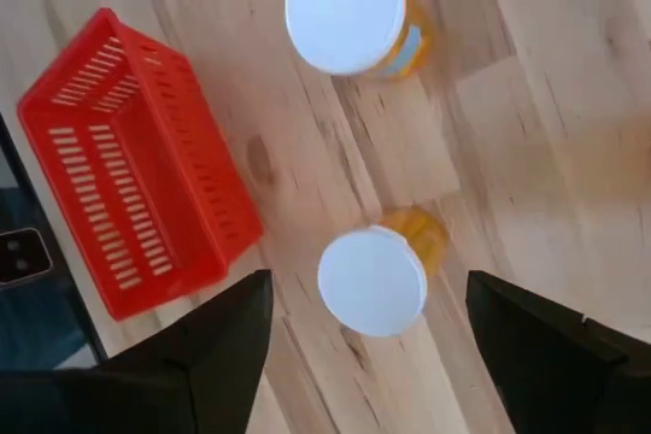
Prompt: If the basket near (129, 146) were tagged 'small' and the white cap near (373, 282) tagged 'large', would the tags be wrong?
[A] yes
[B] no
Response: A

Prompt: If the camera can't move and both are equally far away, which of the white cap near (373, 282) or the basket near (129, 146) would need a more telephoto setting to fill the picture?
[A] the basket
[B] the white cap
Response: B

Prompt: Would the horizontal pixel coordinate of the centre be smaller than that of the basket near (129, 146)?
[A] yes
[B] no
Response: B

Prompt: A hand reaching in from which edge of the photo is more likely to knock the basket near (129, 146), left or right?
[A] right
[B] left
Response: B

